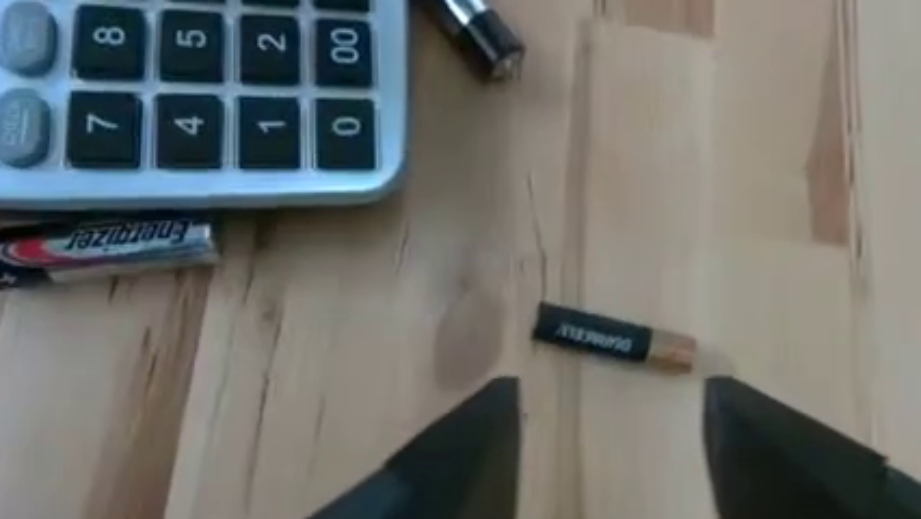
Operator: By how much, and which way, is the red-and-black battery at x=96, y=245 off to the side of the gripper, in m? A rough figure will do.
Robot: Left 0.12 metres.
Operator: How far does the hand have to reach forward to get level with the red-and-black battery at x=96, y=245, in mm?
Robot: 59 millimetres.
